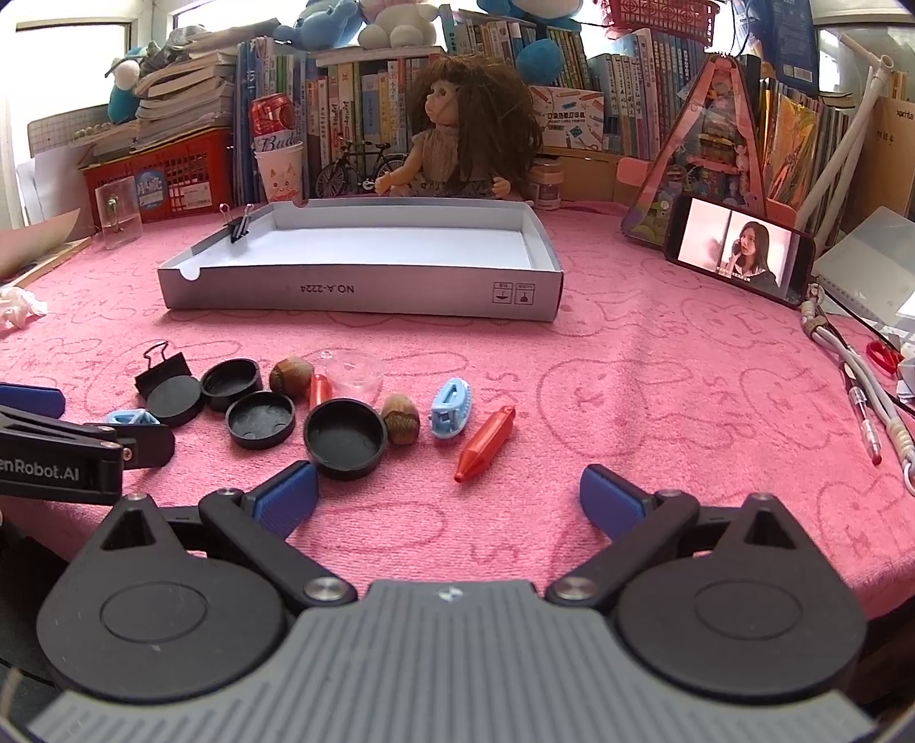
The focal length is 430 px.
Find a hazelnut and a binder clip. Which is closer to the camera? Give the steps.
Hazelnut: at (400, 418), depth ~ 17.4 cm
Binder clip: at (239, 226), depth ~ 37.6 cm
Compare the depths: 17.4 < 37.6
Closer to the camera: hazelnut
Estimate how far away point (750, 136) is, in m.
0.314
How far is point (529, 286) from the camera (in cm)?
26.0
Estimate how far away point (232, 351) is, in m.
0.237
